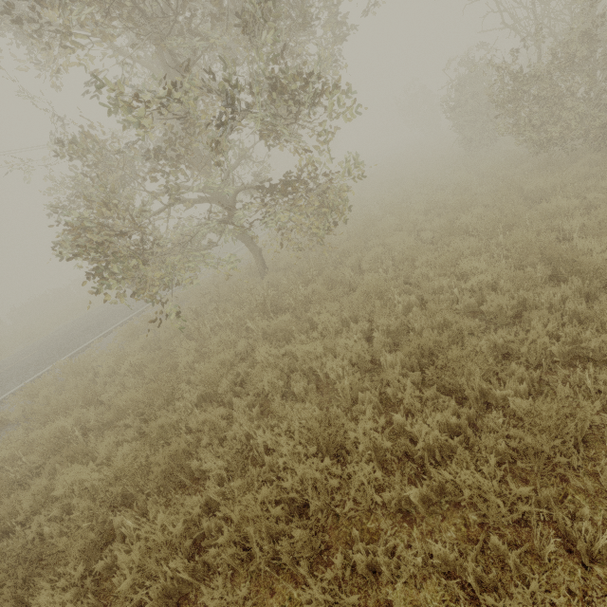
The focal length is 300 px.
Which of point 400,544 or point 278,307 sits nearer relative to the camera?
point 400,544

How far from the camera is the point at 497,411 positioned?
3.64 m

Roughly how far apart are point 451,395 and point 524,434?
46.7 inches

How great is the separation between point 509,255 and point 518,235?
0.42m

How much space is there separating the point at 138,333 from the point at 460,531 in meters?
11.2

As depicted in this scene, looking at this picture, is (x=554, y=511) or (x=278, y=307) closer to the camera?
(x=554, y=511)

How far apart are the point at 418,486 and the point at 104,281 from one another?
243 inches

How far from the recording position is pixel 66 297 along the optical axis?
27922 mm

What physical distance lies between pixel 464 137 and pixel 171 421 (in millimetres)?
17550

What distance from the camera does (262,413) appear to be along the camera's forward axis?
5148 millimetres

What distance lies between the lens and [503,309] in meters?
4.80

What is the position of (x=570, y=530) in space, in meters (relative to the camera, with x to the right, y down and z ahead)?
(2.10, 1.79, 2.39)

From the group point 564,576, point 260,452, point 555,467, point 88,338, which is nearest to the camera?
point 564,576

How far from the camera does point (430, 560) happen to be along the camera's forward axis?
2.55 meters

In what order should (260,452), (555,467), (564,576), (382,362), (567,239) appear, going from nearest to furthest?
(564,576) < (555,467) < (260,452) < (382,362) < (567,239)

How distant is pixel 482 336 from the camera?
175 inches

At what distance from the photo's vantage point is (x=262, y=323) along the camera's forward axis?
6973 millimetres

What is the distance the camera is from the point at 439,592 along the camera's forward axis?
248 centimetres

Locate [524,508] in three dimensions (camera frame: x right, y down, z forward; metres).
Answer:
(1.80, 1.68, 2.48)

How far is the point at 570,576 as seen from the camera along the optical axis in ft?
7.52

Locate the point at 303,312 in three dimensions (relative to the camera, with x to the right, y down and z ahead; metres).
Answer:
(0.01, 0.21, 6.96)

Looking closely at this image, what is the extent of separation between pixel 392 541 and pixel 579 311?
13.0 ft

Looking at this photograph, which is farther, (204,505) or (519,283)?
(519,283)
